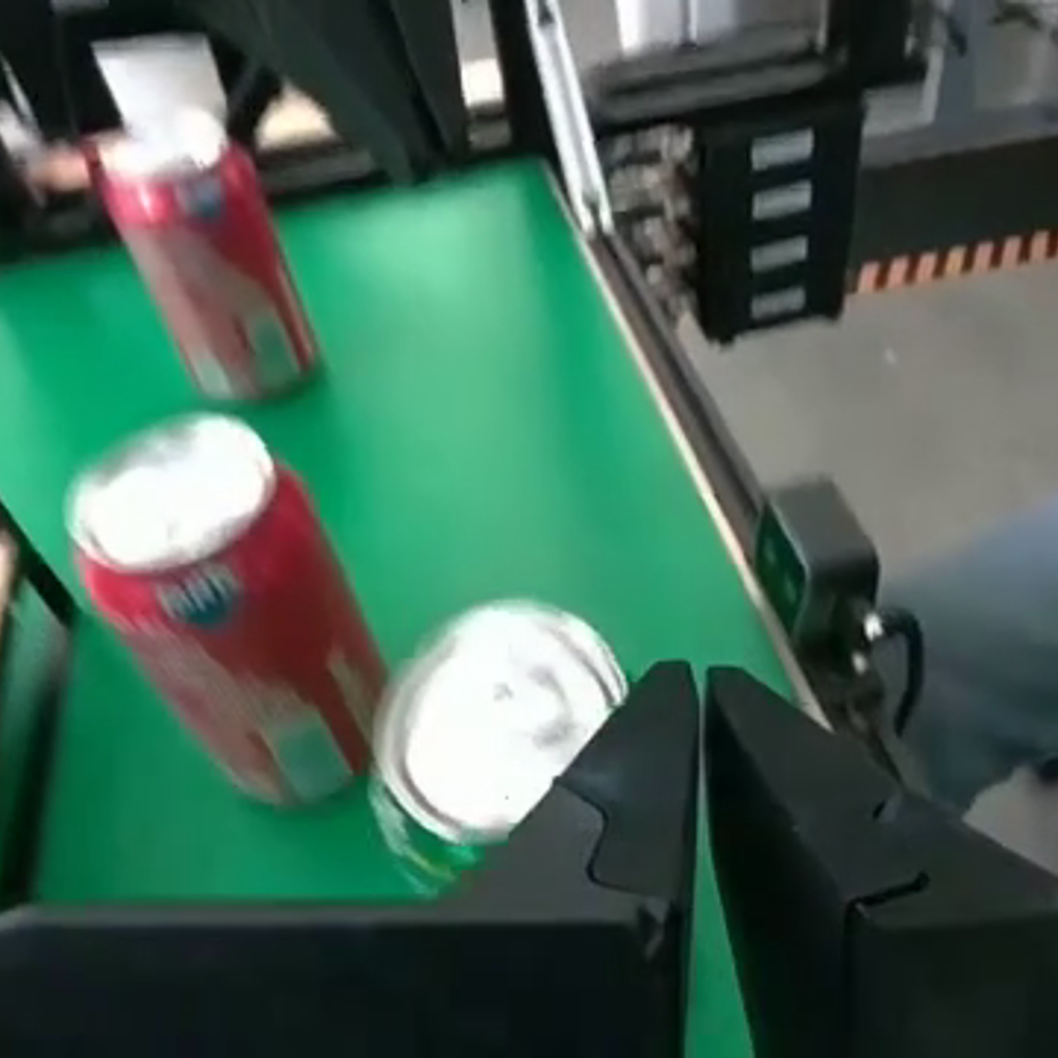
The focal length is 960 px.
Which direction of camera yaw, right or left, would bring the red Coca-Cola can at x=213, y=577 closer to the middle of the image?
Answer: left
To pan the camera from the red Coca-Cola can at x=213, y=577 toward the green can at x=506, y=692, which way should it not turn, right or left?
Answer: left
